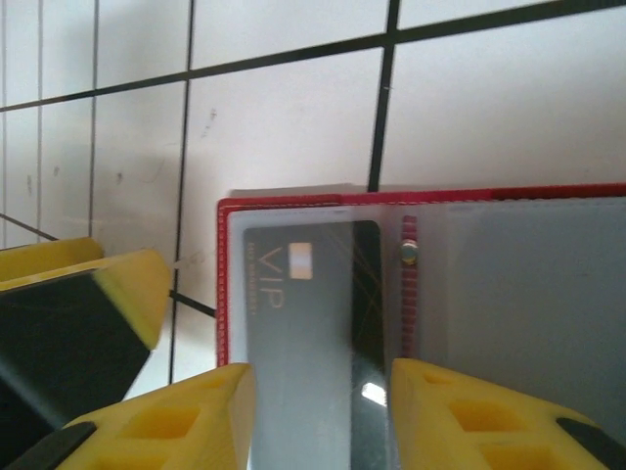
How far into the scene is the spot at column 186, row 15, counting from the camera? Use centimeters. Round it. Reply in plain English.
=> That's 17 centimetres.
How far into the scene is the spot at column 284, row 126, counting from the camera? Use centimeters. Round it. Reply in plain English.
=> That's 13 centimetres.
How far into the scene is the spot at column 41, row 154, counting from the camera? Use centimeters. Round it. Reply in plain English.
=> That's 30 centimetres.
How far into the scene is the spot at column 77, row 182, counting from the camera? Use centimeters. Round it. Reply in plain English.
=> That's 25 centimetres.
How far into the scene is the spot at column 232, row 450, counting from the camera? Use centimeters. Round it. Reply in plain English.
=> That's 7 centimetres.
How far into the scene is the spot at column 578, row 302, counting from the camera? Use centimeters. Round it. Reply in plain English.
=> That's 8 centimetres.
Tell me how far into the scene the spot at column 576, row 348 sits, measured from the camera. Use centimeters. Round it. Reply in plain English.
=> It's about 8 centimetres away.
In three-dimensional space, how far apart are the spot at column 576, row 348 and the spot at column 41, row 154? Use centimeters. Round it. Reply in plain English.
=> Just about 35 centimetres.
